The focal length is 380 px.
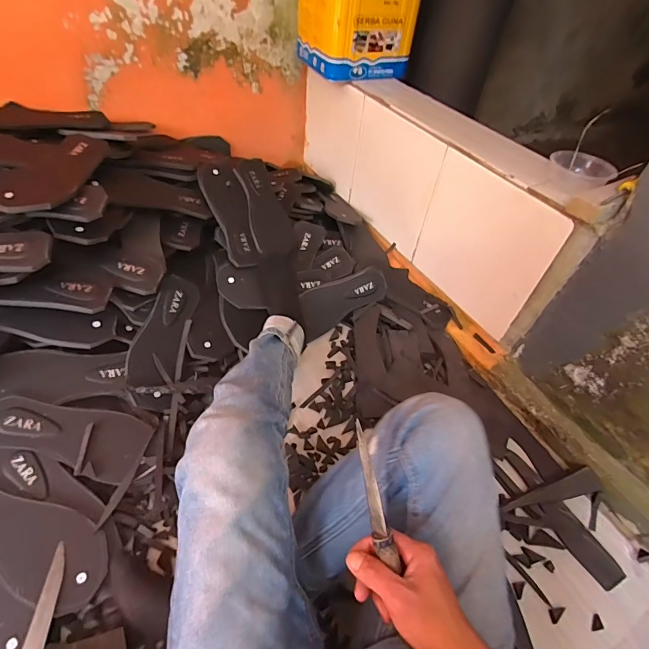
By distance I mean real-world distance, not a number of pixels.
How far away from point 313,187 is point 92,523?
923 mm

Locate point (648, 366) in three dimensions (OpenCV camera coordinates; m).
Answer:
(0.501, 0.065, 0.593)

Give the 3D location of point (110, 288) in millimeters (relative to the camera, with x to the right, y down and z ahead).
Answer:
(-366, -62, 655)

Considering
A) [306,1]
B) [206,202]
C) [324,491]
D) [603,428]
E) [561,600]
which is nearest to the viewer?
[324,491]

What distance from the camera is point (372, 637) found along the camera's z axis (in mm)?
408

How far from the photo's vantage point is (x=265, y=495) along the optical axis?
14.94 inches

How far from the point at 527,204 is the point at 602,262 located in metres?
0.15

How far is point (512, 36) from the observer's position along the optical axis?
1.55 meters

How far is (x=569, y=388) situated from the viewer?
718 millimetres

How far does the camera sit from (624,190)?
0.57 m

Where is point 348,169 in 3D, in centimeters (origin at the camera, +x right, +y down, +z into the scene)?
(6.8, -44.2, 109.4)

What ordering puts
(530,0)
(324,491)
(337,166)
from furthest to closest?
(530,0) > (337,166) > (324,491)

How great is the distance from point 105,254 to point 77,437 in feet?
1.04

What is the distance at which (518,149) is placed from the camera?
73.0cm

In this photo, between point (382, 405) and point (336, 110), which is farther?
point (336, 110)

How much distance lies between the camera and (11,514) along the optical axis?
1.688ft

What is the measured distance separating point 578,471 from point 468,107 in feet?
3.40

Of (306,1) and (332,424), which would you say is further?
(306,1)

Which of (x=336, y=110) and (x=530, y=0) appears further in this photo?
(x=530, y=0)

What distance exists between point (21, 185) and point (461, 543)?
86.3 cm

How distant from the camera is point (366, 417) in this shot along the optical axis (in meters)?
0.72

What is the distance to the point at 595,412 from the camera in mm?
691

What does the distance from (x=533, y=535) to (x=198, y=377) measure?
2.055ft
